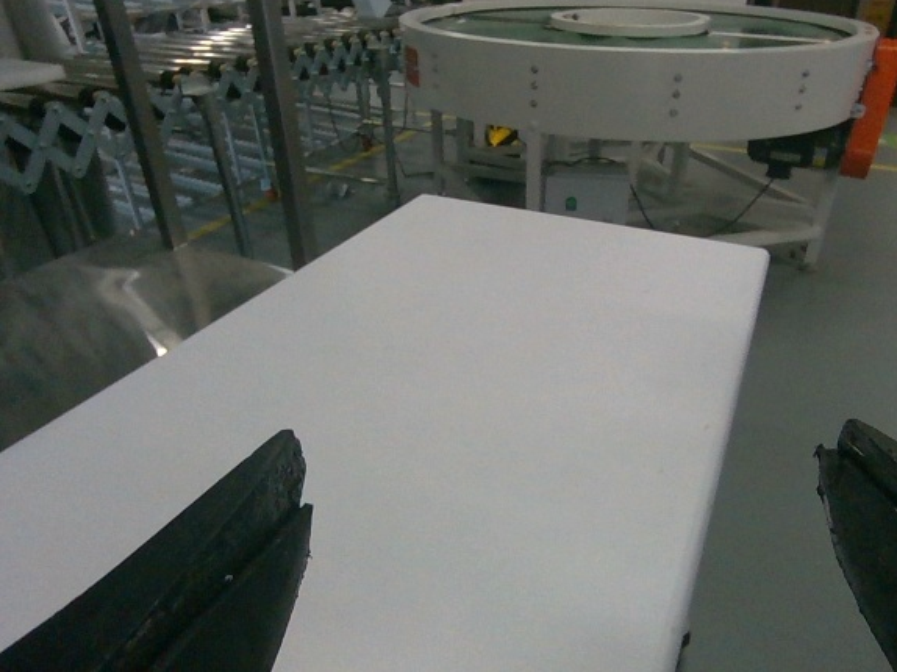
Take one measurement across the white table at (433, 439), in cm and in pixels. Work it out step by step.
Real span ≈ 52.0 cm
Opposite edges: (71, 411), (721, 463)
Apparent span = √((721 - 71)² + (463 - 411)²) = 652 px
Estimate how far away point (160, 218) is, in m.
1.365
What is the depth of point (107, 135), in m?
1.463
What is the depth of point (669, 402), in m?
0.531
